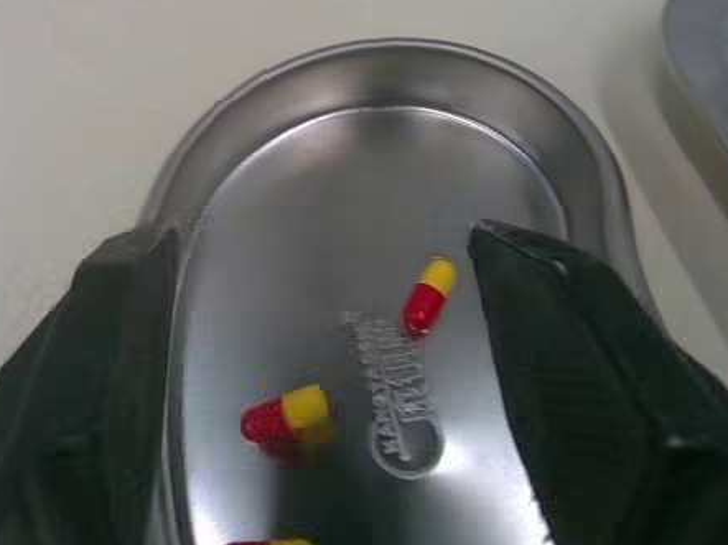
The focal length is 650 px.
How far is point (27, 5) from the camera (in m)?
0.248
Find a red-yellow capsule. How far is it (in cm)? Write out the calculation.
Position in the image: (279, 425)
Endpoints: (246, 436), (328, 409)
Span in pixels = sqrt((328 - 246)^2 + (436 - 409)^2) = 86 px
Real span ≈ 1.9 cm
Depth = focal length * real span / span in pixels = 650 * 1.9 / 86 = 14.4 cm
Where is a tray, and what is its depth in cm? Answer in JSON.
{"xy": [350, 167], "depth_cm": 18.1}
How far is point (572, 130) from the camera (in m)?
0.155
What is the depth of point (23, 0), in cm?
25.0
